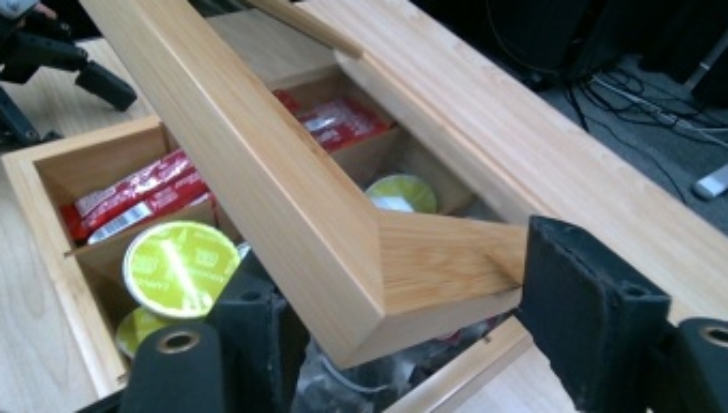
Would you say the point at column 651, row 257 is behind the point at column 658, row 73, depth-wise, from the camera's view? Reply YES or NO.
NO
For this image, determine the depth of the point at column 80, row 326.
About 0.192 m from the camera.
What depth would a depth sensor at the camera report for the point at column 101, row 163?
0.271 m.
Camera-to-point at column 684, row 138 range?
1.663 m, roughly.
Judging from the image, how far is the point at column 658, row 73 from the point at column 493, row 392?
Roughly 2.159 m.
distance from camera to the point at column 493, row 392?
Depth: 0.275 m.
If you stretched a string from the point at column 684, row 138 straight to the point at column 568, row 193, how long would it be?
They're about 1.623 m apart.
